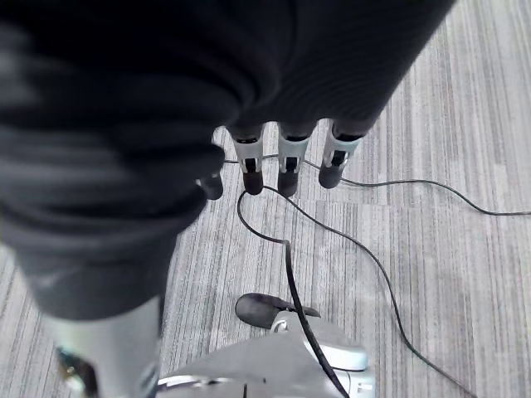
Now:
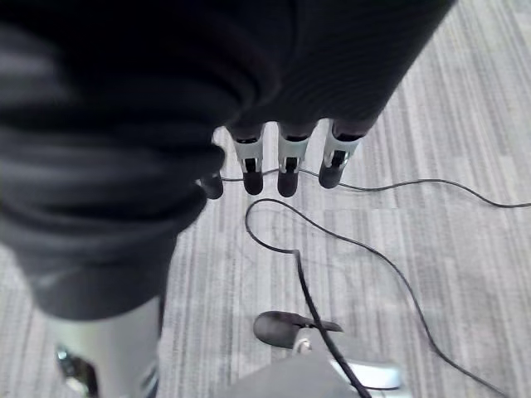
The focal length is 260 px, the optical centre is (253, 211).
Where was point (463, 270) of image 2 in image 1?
[441, 270]
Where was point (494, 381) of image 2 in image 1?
[456, 376]
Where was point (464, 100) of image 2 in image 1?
[467, 104]
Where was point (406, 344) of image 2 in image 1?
[379, 334]
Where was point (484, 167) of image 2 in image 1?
[477, 173]
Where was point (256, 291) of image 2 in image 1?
[242, 272]
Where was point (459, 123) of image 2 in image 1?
[459, 127]
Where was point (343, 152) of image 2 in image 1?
on the gripper
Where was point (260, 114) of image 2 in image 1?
on the gripper
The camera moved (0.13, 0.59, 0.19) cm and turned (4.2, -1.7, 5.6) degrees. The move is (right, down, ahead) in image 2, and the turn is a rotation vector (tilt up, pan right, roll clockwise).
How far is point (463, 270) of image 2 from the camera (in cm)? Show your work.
Match in image 1: (441, 270)
Lens distortion: small
With the camera's turn undone = (441, 270) rotated by (-4.2, 1.7, -5.6) degrees = (462, 272)
Parallax in y = 272 - 270 = 2 px, too small to triangulate
Depth by eye ≈ 57.3 cm
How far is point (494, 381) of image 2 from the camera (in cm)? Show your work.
Match in image 1: (456, 376)
Lens distortion: small
With the camera's turn undone = (456, 376) rotated by (-4.2, 1.7, -5.6) degrees = (497, 386)
Parallax in y = 386 - 381 = 5 px, too small to triangulate
Depth by eye ≈ 50.2 cm
